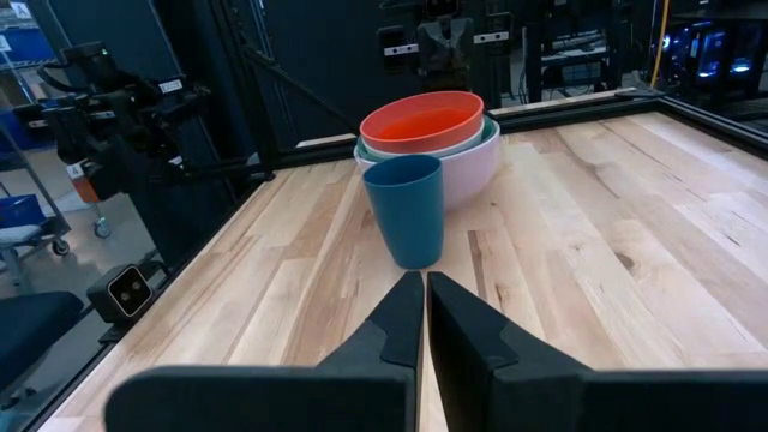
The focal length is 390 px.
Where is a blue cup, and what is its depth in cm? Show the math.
Location: (406, 204)
Edges: (374, 212), (441, 211)
Size in the image = √((441 − 374)² + (212 − 211)²) = 67 px
Real size ≈ 6.5 cm
Depth = focal length × real size / size in the image = 390 × 6.5 / 67 = 37.8 cm
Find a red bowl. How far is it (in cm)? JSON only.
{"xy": [427, 120], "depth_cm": 53.0}
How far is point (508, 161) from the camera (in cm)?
60.8
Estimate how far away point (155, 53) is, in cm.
147.0
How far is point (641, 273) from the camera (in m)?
0.336
